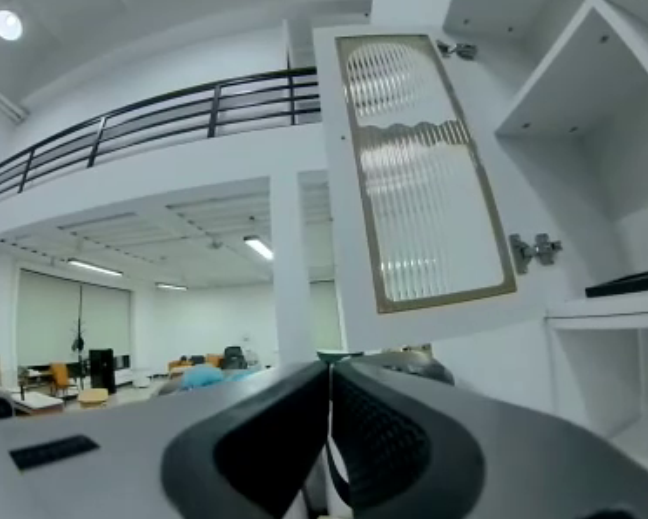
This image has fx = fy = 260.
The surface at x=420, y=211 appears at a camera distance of 0.37 meters.
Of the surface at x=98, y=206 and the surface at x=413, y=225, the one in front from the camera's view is the surface at x=413, y=225.
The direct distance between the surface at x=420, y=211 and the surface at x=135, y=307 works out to 6.87 meters.
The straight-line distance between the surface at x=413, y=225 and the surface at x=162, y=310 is 6.40 meters.
